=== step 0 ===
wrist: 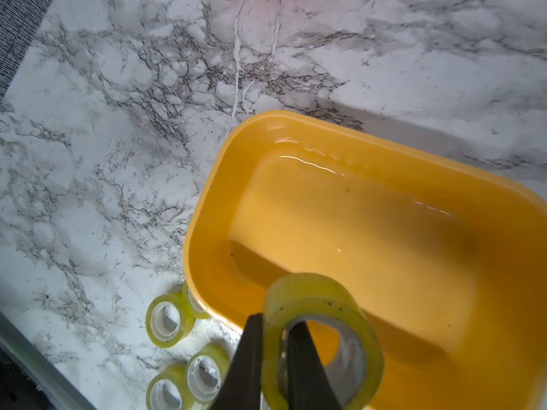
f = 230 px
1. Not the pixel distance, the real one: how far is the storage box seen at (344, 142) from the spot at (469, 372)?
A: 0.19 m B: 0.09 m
A
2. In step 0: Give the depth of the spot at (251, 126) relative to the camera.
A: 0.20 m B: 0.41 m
A
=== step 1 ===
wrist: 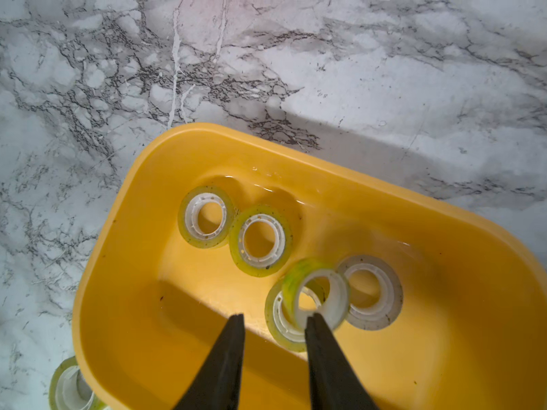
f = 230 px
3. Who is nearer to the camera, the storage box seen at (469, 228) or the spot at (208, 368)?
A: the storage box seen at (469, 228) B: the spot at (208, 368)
B
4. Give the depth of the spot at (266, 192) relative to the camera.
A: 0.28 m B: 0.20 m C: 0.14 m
B
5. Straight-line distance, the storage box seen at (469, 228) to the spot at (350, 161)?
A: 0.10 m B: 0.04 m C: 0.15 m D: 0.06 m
A
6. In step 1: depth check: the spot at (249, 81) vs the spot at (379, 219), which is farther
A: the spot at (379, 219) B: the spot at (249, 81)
B
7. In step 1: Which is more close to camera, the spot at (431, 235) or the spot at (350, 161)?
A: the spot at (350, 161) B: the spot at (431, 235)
B
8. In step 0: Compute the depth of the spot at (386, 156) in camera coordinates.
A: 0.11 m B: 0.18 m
B
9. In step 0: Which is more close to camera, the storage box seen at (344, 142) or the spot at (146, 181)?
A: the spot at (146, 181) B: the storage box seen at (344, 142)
B
